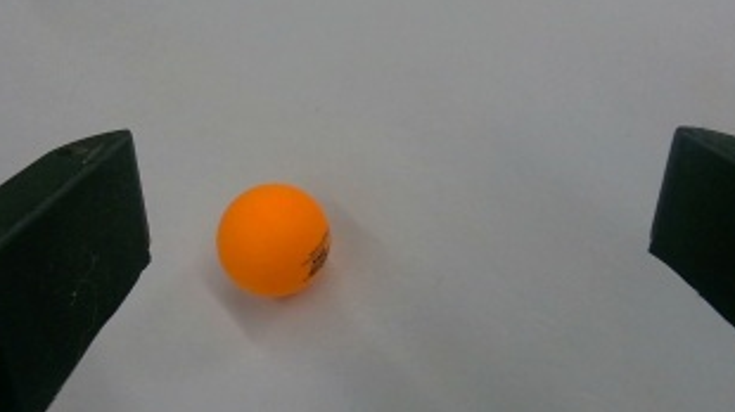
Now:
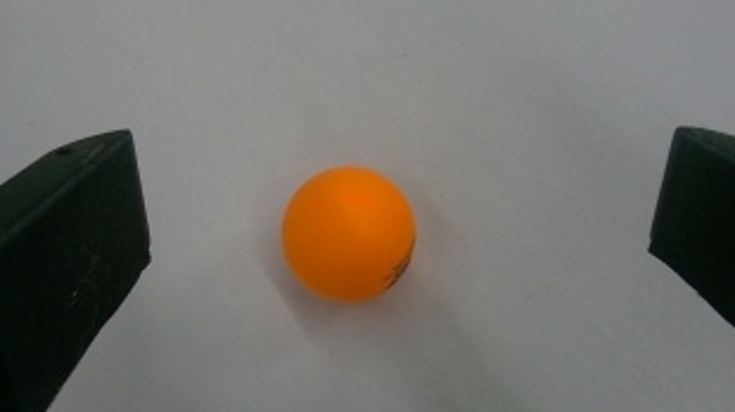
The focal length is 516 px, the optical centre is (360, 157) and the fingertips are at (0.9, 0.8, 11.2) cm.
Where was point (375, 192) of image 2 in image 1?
[292, 200]
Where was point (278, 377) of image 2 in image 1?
[225, 378]
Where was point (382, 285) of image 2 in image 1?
[303, 271]
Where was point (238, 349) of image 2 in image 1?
[187, 359]
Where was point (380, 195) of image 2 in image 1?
[296, 201]
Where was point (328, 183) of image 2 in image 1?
[251, 195]
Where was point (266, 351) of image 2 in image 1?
[213, 357]
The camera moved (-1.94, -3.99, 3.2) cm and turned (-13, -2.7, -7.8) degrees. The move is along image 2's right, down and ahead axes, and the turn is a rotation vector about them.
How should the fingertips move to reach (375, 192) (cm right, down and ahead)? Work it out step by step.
In image 1: (292, 200)
Lens distortion: small
Corrected for the turn = (292, 200) rotated by (13, 2.7, 7.8) degrees = (319, 75)
Disparity in y = 75 - 192 = -117 px
Pixels from centre = 75 - 157 = -82 px
Depth = (focal length · move down - pixels from centre · move ahead) / disparity = (516 · (-3.99) - (-82) · 3.2) / (-117) = (-2058.84 - (-262.4)) / (-117) = -1796.44 / (-117) = 15.4 cm
Right of the camera = (x - centre x) · depth / focal length = (375 - 360) · 15.4 / 516 = 0.4 cm
Down from the camera = (y - centre y) · depth / focal length = (192 - 157) · 15.4 / 516 = 1.0 cm
From the fingertips = (right, down, depth) - fingertips = (0.4, 1.0, 15.4) - (0.9, 0.8, 11.2) = (-0.5, 0.2, 4.2) cm
Would closing now pinch that exact spot? no
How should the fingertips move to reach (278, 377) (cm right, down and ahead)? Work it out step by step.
In image 1: (225, 378)
Lens distortion: small
Corrected for the turn = (225, 378) rotated by (13, 2.7, 7.8) degrees = (239, 232)
Disparity in y = 232 - 377 = -145 px
Pixels from centre = 232 - 157 = 75 px
Depth = (focal length · move down - pixels from centre · move ahead) / disparity = (516 · (-3.99) - 75 · 3.2) / (-145) = (-2058.84 - 240) / (-145) = -2298.84 / (-145) = 15.9 cm
Right of the camera = (x - centre x) · depth / focal length = (278 - 360) · 15.9 / 516 = -2.5 cm
Down from the camera = (y - centre y) · depth / focal length = (377 - 157) · 15.9 / 516 = 6.8 cm
From the fingertips = (right, down, depth) - fingertips = (-2.5, 6.8, 15.9) - (0.9, 0.8, 11.2) = (-3.4, 6.0, 4.7) cm
Would closing now pinch that exact spot? no
